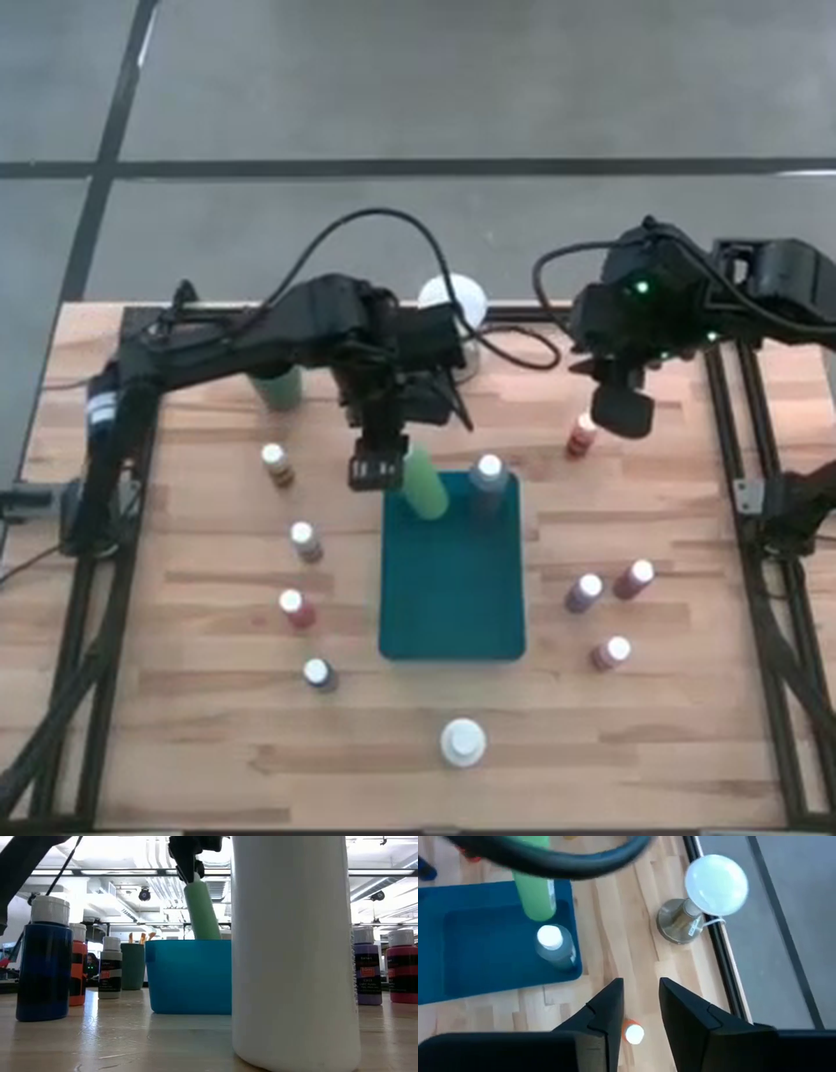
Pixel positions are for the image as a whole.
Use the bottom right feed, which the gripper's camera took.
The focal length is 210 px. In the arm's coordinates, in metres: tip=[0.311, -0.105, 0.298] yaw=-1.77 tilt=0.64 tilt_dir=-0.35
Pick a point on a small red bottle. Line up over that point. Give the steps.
Small red bottle: at (632, 1032)
Spot straight below the gripper: (613, 1005)
Error right in the picture ≈ 0.023 m
Error up in the picture ≈ -0.040 m
Picture right, in the arm's axes = (cos(yaw), sin(yaw)) = (cos(-1.77), sin(-1.77)) = (-0.198, -0.980)
Picture up, in the arm's axes = (-sin(yaw), cos(yaw)) = (0.980, -0.198)
Move = error right * picture right + error up * picture up = 0.023 * (-0.198, -0.980) + (-0.040) * (0.980, -0.198) = (-0.044, -0.015) m
Goal = tip + move = (0.311, -0.105) + (-0.044, -0.015) = (0.267, -0.120) m
Distance to move = sqrt((-0.044)^2 + (-0.015)^2) = 0.046 m
Lined up already (within 0.02 m)? 0.046 >= 0.02, so no
